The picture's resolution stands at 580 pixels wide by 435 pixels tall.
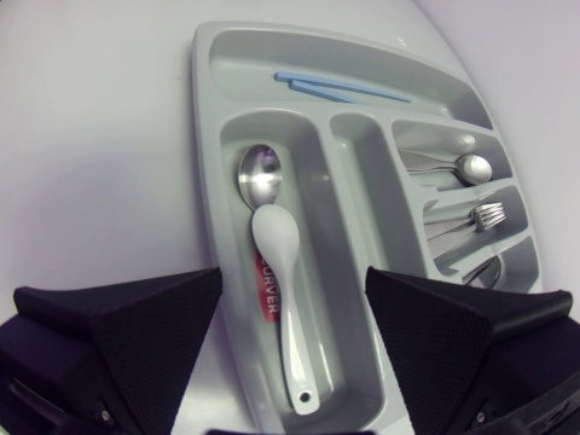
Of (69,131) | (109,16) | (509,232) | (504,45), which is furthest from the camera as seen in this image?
(504,45)

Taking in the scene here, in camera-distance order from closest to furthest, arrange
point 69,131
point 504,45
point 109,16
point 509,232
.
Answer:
point 69,131
point 109,16
point 509,232
point 504,45

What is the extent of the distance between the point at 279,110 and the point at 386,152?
0.076 meters

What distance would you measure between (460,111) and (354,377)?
357mm

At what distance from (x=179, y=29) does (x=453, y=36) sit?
2.161 ft

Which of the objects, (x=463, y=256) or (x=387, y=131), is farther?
(x=463, y=256)

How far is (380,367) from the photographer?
12.7 centimetres

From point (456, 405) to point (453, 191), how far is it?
0.229 metres

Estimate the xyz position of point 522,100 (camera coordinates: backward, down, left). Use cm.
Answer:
(-38.5, -24.0, -49.3)

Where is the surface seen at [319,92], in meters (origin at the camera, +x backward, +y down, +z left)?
(-0.217, -0.107, -0.025)

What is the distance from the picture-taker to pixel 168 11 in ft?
0.607

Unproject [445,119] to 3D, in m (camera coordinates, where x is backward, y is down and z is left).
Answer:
(-0.211, -0.089, -0.142)

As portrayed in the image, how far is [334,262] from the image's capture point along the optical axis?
153 mm

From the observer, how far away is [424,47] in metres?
0.398

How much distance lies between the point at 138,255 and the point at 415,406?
144 mm

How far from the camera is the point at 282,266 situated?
15.5 cm

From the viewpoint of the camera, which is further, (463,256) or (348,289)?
(463,256)

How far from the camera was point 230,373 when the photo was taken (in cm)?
13.3

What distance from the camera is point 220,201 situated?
0.128 meters

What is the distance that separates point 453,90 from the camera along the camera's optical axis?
0.951ft

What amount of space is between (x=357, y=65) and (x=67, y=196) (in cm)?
25.9

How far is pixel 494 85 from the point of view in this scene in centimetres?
43.5

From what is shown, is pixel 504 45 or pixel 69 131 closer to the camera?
pixel 69 131
